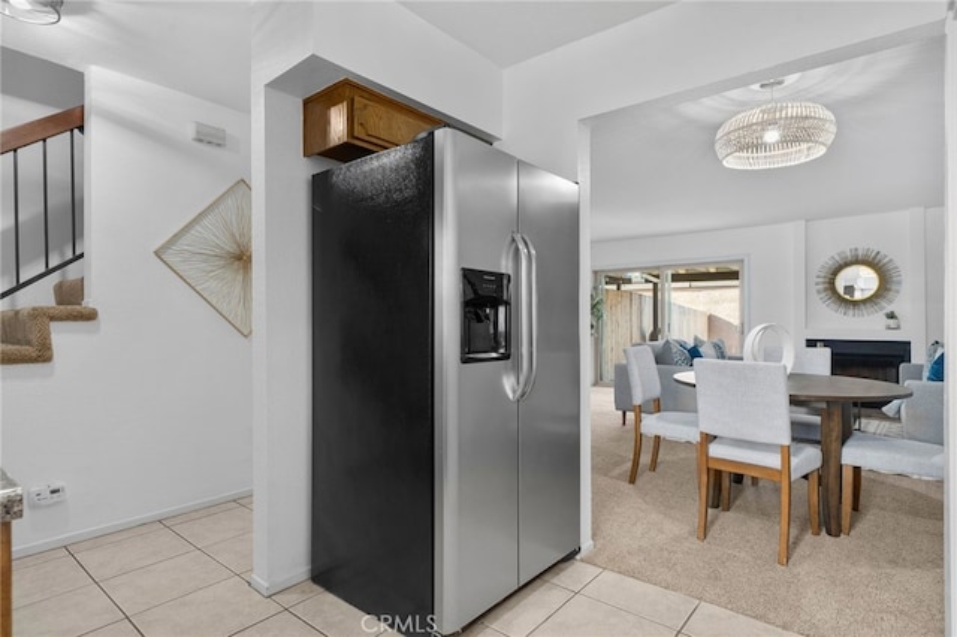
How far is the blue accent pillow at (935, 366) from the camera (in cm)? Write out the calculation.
Edges: (940, 351), (940, 382)
True size ~ 25.1 cm
Size in pixels = 382 - 351 = 31 px
Focal length ~ 510 px
Distance from the camera = focal length * true size / size in pixels = 510 * 25.1 / 31 = 412.9 cm
